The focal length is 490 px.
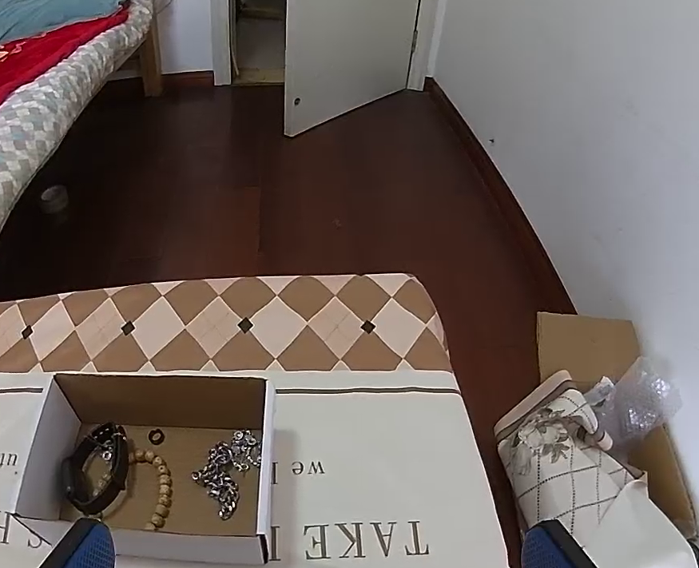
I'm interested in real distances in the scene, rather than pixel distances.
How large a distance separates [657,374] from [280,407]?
2.194ft

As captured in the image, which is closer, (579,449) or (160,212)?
(579,449)

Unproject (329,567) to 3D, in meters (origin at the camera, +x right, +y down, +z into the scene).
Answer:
(-0.013, 0.203, 0.313)

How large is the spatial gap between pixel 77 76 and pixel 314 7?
0.787 metres

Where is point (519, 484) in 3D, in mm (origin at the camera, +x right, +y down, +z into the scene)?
(266, 295, 677)

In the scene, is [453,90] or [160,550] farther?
[453,90]

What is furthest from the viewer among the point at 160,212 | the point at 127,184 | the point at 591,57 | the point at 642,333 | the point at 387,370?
the point at 127,184

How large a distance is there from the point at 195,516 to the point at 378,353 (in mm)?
225

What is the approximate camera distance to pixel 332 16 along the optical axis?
5.031 feet

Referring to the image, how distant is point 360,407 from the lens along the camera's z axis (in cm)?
42.0

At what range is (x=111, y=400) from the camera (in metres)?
0.354

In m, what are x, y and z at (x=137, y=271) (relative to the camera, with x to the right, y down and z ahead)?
(-0.525, -0.047, 1.157)

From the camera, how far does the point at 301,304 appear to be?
19.70 inches

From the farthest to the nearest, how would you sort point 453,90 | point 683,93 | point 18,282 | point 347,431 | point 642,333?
point 453,90 > point 18,282 > point 642,333 > point 683,93 > point 347,431

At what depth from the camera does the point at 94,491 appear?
322 mm

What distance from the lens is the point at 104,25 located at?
123.5cm

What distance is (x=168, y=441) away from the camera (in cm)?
37.2

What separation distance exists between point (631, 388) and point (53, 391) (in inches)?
33.31

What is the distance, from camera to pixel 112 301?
1.573ft

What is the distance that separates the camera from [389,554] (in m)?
0.325

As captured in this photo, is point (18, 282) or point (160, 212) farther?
point (160, 212)

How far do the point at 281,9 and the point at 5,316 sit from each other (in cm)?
352.6

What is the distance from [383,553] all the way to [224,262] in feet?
3.195
